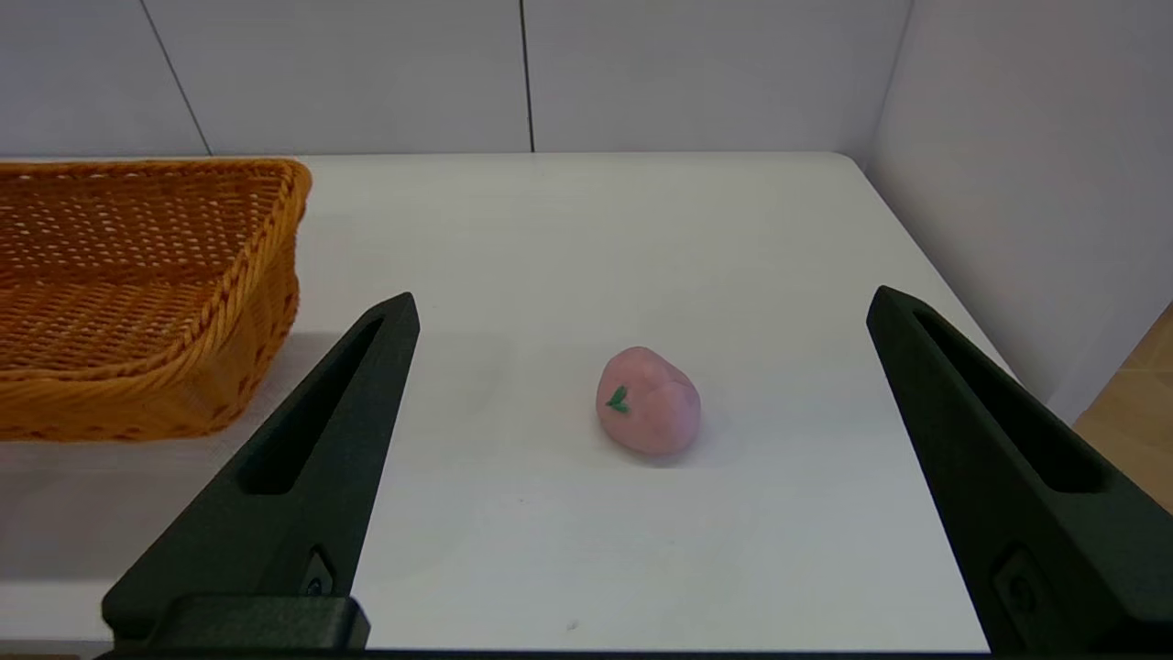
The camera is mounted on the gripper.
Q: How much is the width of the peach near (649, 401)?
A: 6.6 cm
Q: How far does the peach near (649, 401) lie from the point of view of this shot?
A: 33.2 cm
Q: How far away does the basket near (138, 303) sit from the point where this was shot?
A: 44.1 cm
